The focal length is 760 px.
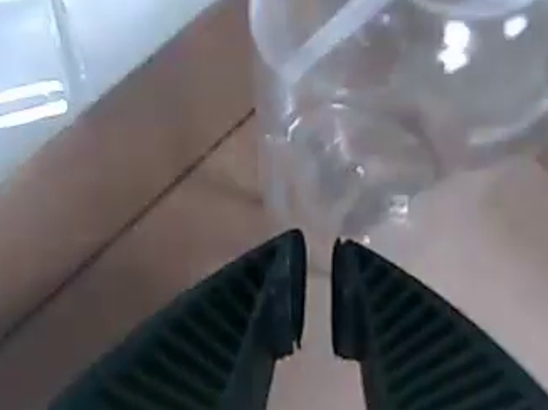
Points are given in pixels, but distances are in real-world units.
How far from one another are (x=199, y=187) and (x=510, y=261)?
80 millimetres

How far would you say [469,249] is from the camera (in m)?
0.19

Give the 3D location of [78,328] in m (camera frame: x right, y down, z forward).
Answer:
(-0.044, 0.028, 0.179)

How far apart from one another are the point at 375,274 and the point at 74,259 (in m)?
0.08

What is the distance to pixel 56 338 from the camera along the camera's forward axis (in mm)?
178

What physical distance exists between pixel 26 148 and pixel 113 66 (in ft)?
0.09

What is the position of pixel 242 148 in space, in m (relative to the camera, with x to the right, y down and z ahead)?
(-0.008, -0.014, 0.196)

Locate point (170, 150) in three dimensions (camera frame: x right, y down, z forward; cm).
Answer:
(-2.3, -1.3, 17.7)

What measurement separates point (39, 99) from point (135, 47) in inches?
1.02

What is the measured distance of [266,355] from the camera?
0.407 ft

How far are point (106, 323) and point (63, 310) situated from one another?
0.01 meters

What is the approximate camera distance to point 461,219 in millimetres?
188

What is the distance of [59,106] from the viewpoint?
0.616ft

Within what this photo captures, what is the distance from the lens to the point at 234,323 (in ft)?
0.40

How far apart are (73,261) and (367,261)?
0.08 m

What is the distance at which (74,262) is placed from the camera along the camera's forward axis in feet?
0.59

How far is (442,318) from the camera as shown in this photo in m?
0.12

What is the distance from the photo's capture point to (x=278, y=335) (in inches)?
5.03
